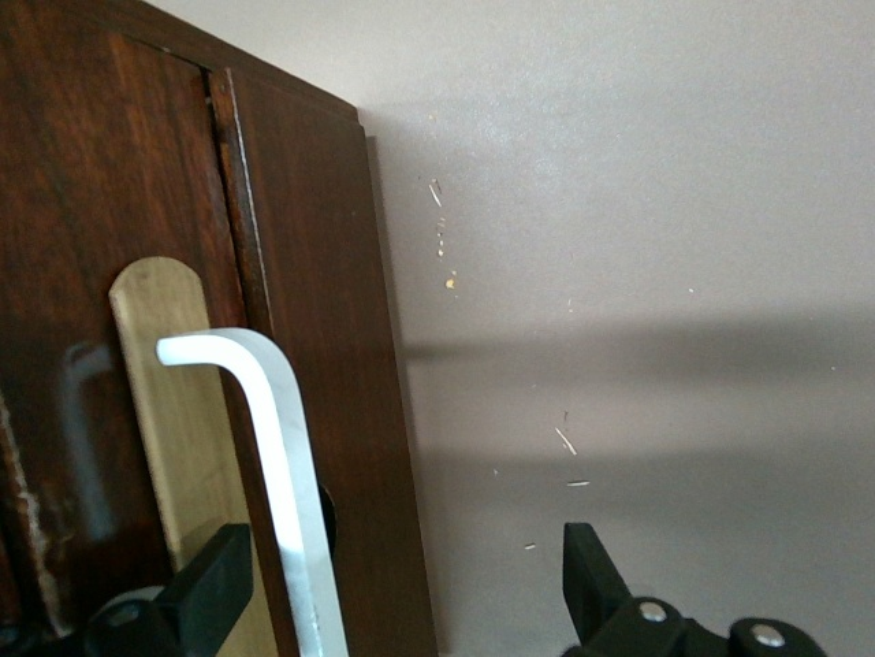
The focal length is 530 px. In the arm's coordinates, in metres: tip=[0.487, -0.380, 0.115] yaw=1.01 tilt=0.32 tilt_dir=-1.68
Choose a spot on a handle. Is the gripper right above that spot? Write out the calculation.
Handle: at (280, 452)
Going straight down, the gripper lands at: (490, 399)
Offset right in the picture ~ -0.021 m
Offset up in the picture ~ 0.040 m, ignoring height (the point only appears below the landing spot because of the viewpoint)
Picture right, in the arm's axes = (cos(yaw), sin(yaw)) = (cos(1.01), sin(1.01)) = (0.532, 0.847)
Picture up, in the arm's axes = (-sin(yaw), cos(yaw)) = (-0.847, 0.532)
Move = offset right * picture right + offset up * picture up = -0.021 * (0.532, 0.847) + 0.040 * (-0.847, 0.532) = (-0.045, 0.003) m
Goal = tip + move = (0.487, -0.380) + (-0.045, 0.003) = (0.442, -0.377) m
Distance to move = sqrt((-0.045)**2 + 0.003**2) = 0.045 m
Lined up (within 0.02 m)? 0.045 >= 0.02, so no
